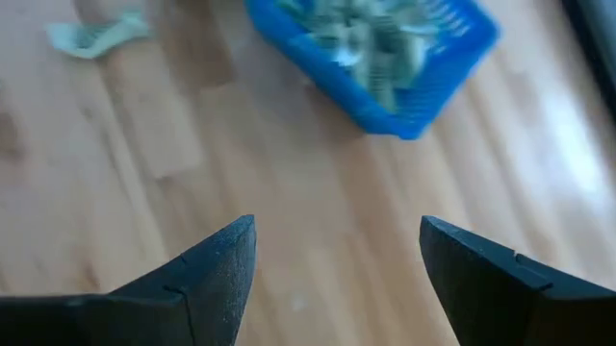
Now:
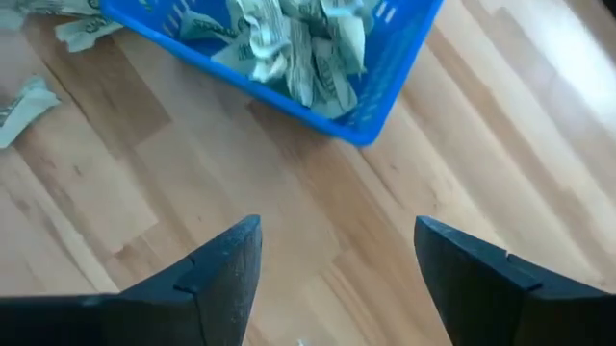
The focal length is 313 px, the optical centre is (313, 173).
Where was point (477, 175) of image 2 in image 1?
[476, 200]
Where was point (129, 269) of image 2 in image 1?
[165, 197]
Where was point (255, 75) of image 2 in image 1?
[339, 58]
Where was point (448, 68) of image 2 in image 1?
[472, 107]
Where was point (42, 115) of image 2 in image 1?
[128, 42]
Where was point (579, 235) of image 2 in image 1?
hidden
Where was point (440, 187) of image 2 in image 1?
[444, 202]
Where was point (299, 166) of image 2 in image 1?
[335, 150]
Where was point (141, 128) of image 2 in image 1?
[210, 78]
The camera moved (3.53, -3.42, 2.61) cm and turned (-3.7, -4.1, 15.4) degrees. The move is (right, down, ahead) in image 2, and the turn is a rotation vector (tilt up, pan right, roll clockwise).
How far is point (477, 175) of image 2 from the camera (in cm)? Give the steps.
Same point in image 1: (476, 200)
Lens distortion: small
Without the rotation = (476, 200) rotated by (3.7, 4.1, -15.4) degrees = (504, 131)
Parallax in y = 131 - 175 = -44 px
Pixels from centre = 131 - 173 = -42 px
Depth = (focal length · move down - pixels from centre · move ahead) / parallax = (313 · (-3.42) - (-42) · 2.61) / (-44) = (-1070.46 - (-109.62)) / (-44) = -960.84 / (-44) = 21.8 cm
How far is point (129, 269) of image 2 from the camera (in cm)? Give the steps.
Same point in image 1: (165, 197)
Lens distortion: small
Without the rotation = (165, 197) rotated by (3.7, 4.1, -15.4) degrees = (201, 211)
Parallax in x = 201 - 129 = 72 px
Pixels from centre = 201 - 313 = -112 px
Depth = (focal length · move right - pixels from centre · move ahead) / parallax = (313 · 3.53 - (-112) · 2.61) / 72 = (1104.89 - (-292.32)) / 72 = 1397.21 / 72 = 19.4 cm
